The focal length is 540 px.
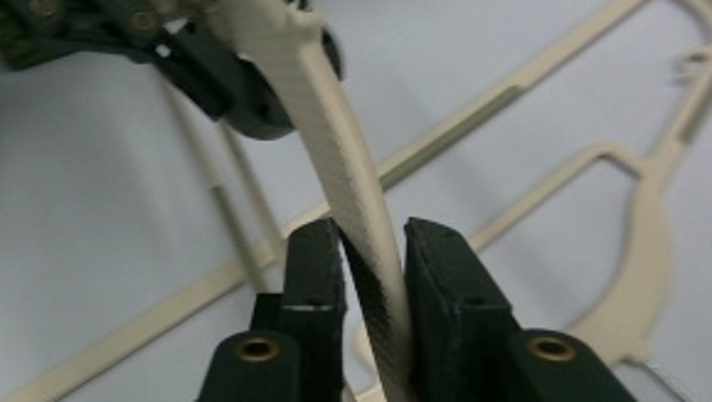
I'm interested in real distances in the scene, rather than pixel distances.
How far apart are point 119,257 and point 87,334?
0.117 ft

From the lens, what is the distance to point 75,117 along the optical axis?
27.8cm

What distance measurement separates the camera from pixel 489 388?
77 millimetres

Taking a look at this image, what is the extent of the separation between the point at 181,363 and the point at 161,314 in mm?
22

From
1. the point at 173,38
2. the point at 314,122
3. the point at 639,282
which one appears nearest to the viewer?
the point at 314,122

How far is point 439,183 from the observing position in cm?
24.6

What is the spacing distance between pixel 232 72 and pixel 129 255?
4.69 inches

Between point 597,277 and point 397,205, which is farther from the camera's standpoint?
point 397,205

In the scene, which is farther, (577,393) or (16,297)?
(16,297)

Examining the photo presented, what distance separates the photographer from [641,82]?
0.282m

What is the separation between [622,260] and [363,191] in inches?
6.61

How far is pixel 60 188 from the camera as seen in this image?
0.815 ft

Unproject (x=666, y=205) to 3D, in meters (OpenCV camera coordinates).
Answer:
(0.132, 0.002, 0.235)

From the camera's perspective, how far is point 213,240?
0.229 m

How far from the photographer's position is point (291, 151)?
26.0 centimetres

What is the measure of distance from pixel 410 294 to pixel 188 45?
0.296ft

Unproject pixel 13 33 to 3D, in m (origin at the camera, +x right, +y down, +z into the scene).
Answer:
(-0.188, -0.092, 0.287)

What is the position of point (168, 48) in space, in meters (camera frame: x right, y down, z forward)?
(-0.051, -0.042, 0.145)

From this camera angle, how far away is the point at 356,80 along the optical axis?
0.289 metres

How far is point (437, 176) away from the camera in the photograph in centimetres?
24.8

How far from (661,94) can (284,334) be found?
268mm

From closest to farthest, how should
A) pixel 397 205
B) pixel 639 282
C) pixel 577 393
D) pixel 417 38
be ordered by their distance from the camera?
pixel 577 393 < pixel 639 282 < pixel 397 205 < pixel 417 38

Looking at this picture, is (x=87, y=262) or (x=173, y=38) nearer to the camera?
(x=173, y=38)
